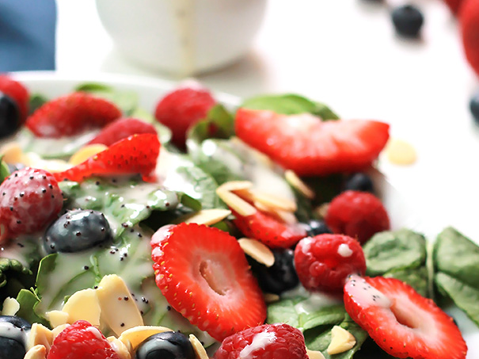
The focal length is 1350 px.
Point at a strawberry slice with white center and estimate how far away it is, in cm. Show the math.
Location: (313, 141)
Opposite edges: (237, 131), (382, 147)
Size in the image = √((382 - 237)² + (147 - 131)²) = 146 px
Real size ≈ 4.1 cm
Distance from the camera = focal length × real size / size in the image = 1350 × 4.1 / 146 = 37.9 cm
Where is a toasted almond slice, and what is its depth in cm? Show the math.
Location: (118, 304)
Opposite edges: (105, 275), (127, 328)
Size in the image = √((127 - 105)² + (328 - 275)²) = 57 px
Real size ≈ 1.3 cm
Distance from the camera = focal length × real size / size in the image = 1350 × 1.3 / 57 = 30.8 cm
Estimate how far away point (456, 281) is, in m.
0.347
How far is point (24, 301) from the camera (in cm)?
31.6
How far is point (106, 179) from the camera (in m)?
0.341
